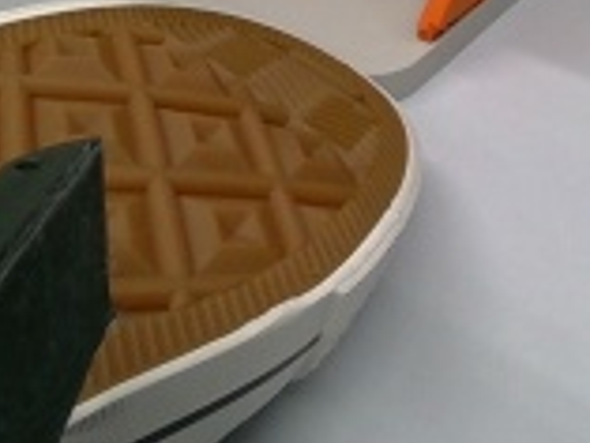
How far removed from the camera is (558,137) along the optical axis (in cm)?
24.2

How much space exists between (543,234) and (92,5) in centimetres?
12.8

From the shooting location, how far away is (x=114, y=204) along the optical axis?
145 millimetres

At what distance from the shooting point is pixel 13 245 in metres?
0.07

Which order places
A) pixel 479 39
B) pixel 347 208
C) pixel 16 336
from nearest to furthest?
pixel 16 336, pixel 347 208, pixel 479 39

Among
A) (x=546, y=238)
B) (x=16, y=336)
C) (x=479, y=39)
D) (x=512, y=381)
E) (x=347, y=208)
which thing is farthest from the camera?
(x=479, y=39)

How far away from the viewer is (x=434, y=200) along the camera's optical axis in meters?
0.22

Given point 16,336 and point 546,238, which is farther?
point 546,238

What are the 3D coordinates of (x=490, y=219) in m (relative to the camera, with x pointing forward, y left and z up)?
(0.219, -0.052, 0.001)

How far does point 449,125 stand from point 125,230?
0.13m

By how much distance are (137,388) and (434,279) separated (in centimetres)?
10.2

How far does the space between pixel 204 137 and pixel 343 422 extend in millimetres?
68

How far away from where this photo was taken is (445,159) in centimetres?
23.5

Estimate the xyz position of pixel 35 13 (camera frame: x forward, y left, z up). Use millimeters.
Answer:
(176, 57, 46)

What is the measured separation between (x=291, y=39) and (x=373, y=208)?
6.6cm

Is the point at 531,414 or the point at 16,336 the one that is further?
the point at 531,414

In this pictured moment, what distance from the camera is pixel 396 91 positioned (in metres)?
0.25

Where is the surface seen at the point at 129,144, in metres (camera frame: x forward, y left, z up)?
(0.155, 0.031, 0.015)

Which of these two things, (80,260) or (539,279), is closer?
(80,260)

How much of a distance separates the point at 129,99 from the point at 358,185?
0.05 meters

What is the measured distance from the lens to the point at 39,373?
75mm

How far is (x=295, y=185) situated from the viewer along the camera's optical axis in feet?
0.54

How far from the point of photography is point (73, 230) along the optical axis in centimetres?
8.1
